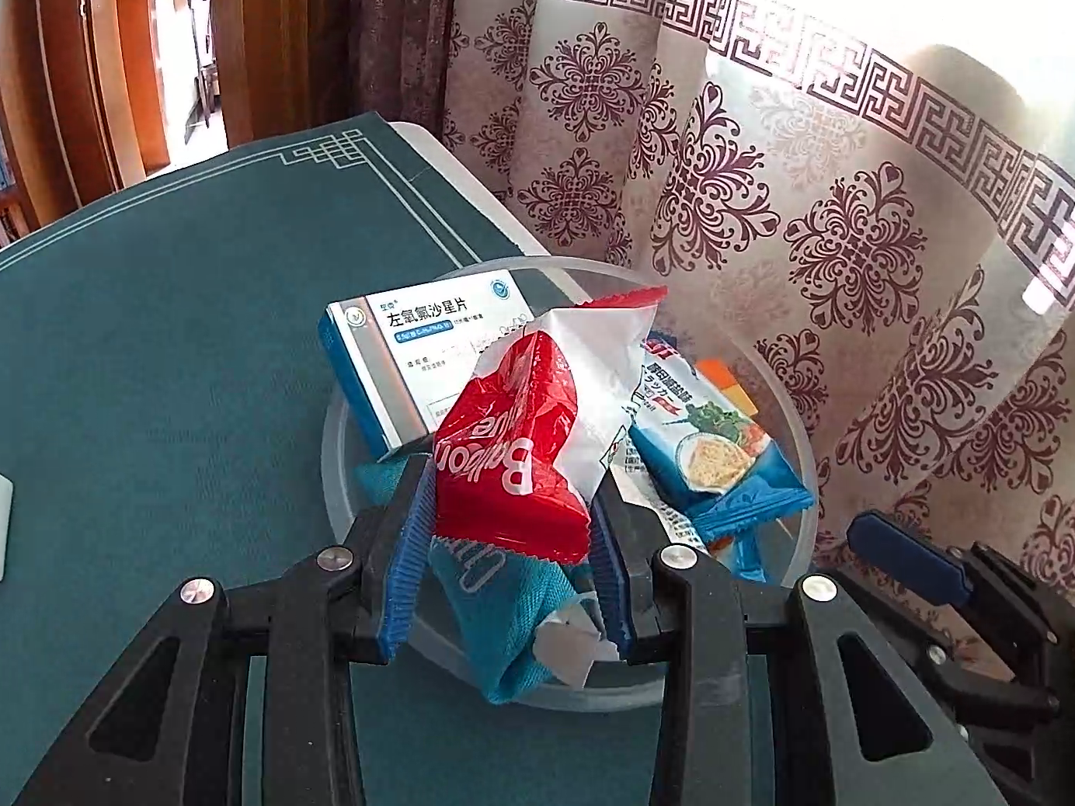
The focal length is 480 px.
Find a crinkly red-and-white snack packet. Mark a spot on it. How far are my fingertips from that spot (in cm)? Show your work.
Where the fingertips would meet: pixel (510, 467), depth: about 13.1 cm
Crinkly red-and-white snack packet: pixel (535, 425), depth: about 9.5 cm
Forward = object depth - fingertip depth = 9.5 - 13.1 = -3.6 cm
Right of the fingertips: about 0.5 cm
Down from the fingertips: about -1.8 cm
Straight-line distance = sqrt(forward^2 + right^2 + down^2) = sqrt((-3.6)^2 + 0.5^2 + (-1.8)^2) = 4.1 cm
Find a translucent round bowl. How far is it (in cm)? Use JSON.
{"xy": [547, 282], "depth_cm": 26.8}
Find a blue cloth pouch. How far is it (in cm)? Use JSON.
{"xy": [500, 593], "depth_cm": 11.6}
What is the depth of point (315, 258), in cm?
29.4
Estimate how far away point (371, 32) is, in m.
0.642
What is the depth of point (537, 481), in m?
0.089
